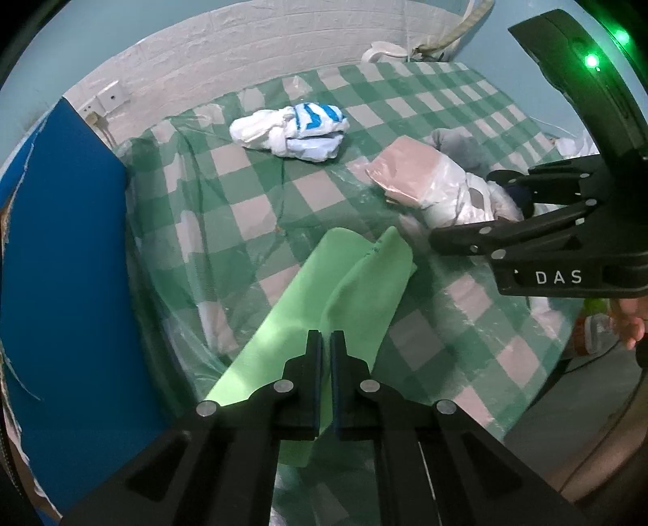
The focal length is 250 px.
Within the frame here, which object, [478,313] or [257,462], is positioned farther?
[478,313]

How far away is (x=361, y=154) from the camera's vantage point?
210mm

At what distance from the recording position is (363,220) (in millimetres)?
187

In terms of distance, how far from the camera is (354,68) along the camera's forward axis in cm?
23.4

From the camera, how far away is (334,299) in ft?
0.463

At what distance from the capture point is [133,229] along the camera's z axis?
149mm

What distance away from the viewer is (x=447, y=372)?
14.6 centimetres

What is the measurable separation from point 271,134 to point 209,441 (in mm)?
192

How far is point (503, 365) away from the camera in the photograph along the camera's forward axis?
140mm

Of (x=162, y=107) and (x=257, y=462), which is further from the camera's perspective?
(x=162, y=107)

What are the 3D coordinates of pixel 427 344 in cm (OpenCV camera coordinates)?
(7.2, 4.9, 15.5)

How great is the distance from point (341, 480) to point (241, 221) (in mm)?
189

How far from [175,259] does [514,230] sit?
19.3 cm

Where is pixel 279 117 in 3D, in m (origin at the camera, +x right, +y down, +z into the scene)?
(-0.033, -0.118, 0.160)

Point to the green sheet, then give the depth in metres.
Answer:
(365, 279), 0.150 metres

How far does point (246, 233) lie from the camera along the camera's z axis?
16.9 centimetres

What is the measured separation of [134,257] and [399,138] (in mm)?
207
